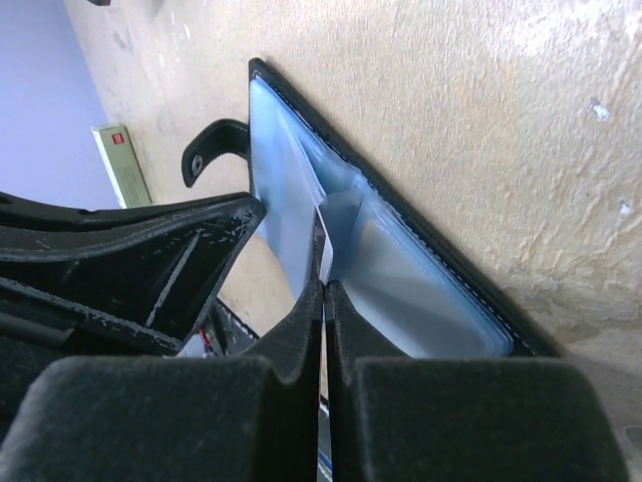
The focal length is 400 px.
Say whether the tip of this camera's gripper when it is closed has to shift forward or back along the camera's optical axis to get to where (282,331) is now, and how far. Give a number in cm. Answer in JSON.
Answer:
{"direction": "back", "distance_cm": 5.5}

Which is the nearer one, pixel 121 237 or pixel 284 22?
pixel 284 22

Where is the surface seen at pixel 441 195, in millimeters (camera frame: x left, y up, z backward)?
(-33, 15, -114)

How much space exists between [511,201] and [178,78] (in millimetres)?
249

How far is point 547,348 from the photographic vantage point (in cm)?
10.3

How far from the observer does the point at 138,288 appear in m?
0.179

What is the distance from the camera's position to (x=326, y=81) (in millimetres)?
138

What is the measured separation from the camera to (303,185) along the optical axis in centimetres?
15.8

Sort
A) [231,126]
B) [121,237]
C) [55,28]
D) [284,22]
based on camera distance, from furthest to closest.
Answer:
[55,28]
[231,126]
[121,237]
[284,22]

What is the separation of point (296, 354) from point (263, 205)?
0.132 meters

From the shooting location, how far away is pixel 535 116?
0.277 ft

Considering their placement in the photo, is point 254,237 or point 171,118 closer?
point 254,237

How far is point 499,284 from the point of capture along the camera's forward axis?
0.357ft

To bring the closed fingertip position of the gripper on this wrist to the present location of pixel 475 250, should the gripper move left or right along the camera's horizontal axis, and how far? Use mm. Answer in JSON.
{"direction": "right", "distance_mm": 43}

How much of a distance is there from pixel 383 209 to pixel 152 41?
0.827 ft

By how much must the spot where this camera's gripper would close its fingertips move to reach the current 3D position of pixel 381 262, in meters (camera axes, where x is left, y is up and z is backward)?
(-0.020, 0.010, 0.011)

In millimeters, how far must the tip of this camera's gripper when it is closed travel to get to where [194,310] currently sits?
82

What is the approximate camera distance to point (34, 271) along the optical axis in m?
0.150

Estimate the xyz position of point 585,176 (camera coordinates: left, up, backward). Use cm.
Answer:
(-5.3, 1.4, -8.0)

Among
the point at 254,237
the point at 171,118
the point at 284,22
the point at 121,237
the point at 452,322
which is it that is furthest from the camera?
the point at 171,118

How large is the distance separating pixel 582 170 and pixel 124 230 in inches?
6.65

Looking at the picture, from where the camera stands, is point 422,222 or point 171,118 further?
point 171,118

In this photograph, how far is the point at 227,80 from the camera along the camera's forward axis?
205 mm

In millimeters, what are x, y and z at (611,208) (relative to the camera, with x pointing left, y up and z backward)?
(-57, 8, -79)

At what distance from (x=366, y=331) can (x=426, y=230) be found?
0.147 ft

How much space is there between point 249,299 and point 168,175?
17.1 centimetres

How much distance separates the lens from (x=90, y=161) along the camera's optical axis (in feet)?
2.134
